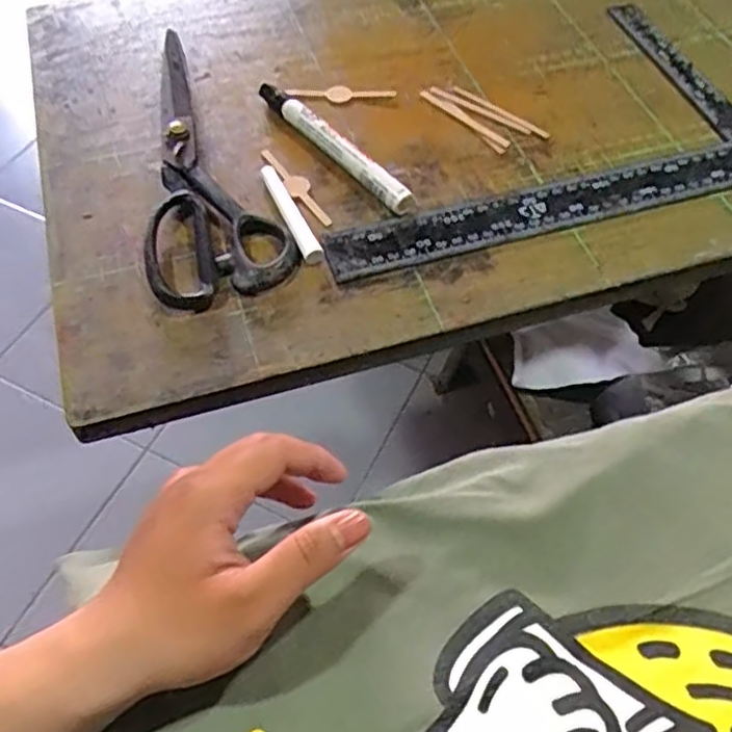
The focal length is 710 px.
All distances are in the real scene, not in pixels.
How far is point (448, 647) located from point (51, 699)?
0.151 metres

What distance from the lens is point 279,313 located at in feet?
1.308

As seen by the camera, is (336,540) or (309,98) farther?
(309,98)

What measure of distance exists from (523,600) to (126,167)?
360 millimetres

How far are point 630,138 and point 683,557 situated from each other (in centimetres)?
30.3

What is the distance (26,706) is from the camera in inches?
9.67

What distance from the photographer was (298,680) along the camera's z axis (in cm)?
28.8

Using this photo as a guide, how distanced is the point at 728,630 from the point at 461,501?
123 millimetres

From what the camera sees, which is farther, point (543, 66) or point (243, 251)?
point (543, 66)

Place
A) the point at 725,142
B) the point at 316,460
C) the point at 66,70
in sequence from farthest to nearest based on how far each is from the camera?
1. the point at 66,70
2. the point at 725,142
3. the point at 316,460

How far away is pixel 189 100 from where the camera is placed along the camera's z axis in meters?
0.501

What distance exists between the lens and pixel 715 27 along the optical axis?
567 millimetres

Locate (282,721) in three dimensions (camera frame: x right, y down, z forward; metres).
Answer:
(-0.033, 0.140, 0.280)

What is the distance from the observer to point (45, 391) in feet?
5.459

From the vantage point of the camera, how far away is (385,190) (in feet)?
1.449

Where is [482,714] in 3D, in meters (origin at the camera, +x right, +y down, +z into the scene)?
(0.046, 0.138, 0.281)

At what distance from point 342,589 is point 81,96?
41.1cm

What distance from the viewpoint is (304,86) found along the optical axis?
52.7 centimetres

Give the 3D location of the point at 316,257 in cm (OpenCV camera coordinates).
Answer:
(-2.9, -6.4, 41.8)

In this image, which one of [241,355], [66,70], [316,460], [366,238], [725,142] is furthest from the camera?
[66,70]

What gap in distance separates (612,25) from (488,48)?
109mm

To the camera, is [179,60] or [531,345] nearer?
[179,60]

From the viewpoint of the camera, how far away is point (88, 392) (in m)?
0.369
